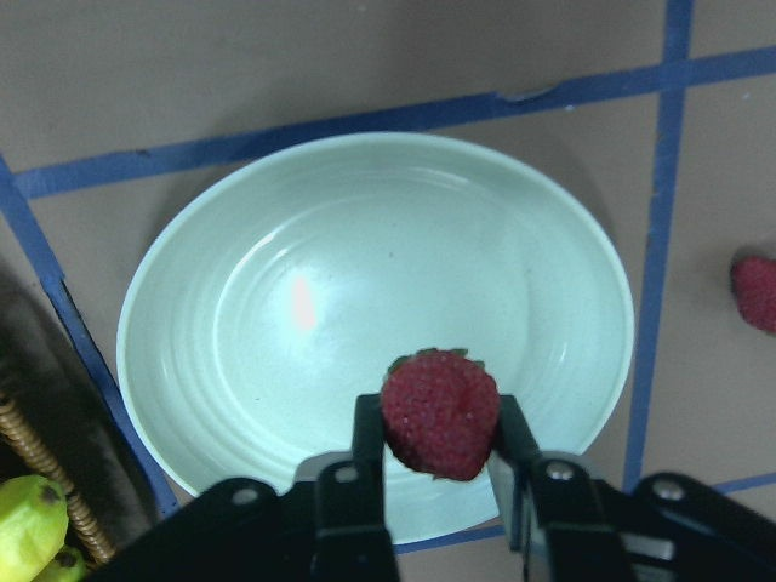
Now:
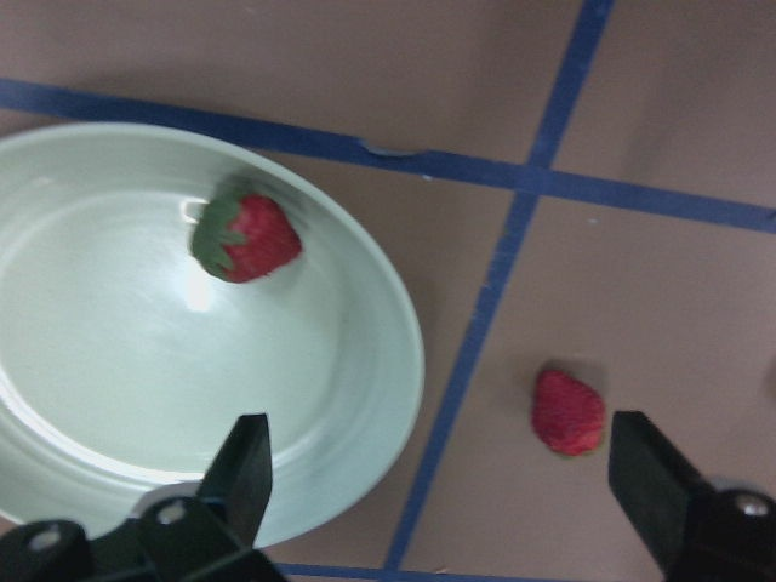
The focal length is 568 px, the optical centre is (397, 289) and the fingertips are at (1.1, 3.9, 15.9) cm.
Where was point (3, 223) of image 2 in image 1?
[208, 276]
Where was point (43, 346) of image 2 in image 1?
[264, 377]
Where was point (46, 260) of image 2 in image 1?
[249, 299]
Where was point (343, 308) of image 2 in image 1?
[525, 259]
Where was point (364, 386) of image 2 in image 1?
[565, 327]
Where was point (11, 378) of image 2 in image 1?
[246, 413]
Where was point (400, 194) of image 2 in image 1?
[548, 132]
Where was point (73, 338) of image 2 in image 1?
[287, 362]
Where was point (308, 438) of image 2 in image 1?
[522, 394]
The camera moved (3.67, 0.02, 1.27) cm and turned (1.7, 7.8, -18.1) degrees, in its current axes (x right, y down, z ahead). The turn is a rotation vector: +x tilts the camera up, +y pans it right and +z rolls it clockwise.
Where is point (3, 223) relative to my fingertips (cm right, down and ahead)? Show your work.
Same point in image 1: (208, 276)
Lens distortion: small
Without the rotation = (208, 276) rotated by (-1.7, -7.8, 18.1) degrees = (131, 219)
Disparity in x = 131 − 3 = 128 px
Pixels from centre = 131 − 397 = -266 px
Depth = (focal length × move right − pixels from centre × move ahead) ÷ disparity = (568 × 3.67 − (-266) × 1.27) ÷ 128 = (2084.56 − (-337.82)) ÷ 128 = 2422.38 ÷ 128 = 18.9 cm
Right of the camera = (x − centre x) × depth ÷ focal length = (3 − 397) × 18.9 ÷ 568 = -13.1 cm
Down from the camera = (y − centre y) × depth ÷ focal length = (223 − 289) × 18.9 ÷ 568 = -2.2 cm
From the fingertips = (right, down, depth) − fingertips = (-13.1, -2.2, 18.9) − (1.1, 3.9, 15.9) = (-14.2, -6.1, 3.0) cm
If I closed now, would that point be between the fingertips? no
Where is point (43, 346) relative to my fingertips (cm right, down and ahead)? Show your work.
Same point in image 1: (264, 377)
Lens distortion: small
Without the rotation = (264, 377) rotated by (-1.7, -7.8, 18.1) degrees = (155, 338)
Disparity in x = 155 − 43 = 112 px
Pixels from centre = 155 − 397 = -242 px
Depth = (focal length × move right − pixels from centre × move ahead) ÷ disparity = (568 × 3.67 − (-242) × 1.27) ÷ 112 = (2084.56 − (-307.34)) ÷ 112 = 2391.9 ÷ 112 = 21.4 cm
Right of the camera = (x − centre x) × depth ÷ focal length = (43 − 397) × 21.4 ÷ 568 = -13.3 cm
Down from the camera = (y − centre y) × depth ÷ focal length = (346 − 289) × 21.4 ÷ 568 = 2.1 cm
From the fingertips = (right, down, depth) − fingertips = (-13.3, 2.1, 21.4) − (1.1, 3.9, 15.9) = (-14.4, -1.8, 5.5) cm
If I closed now, would that point be between the fingertips? no
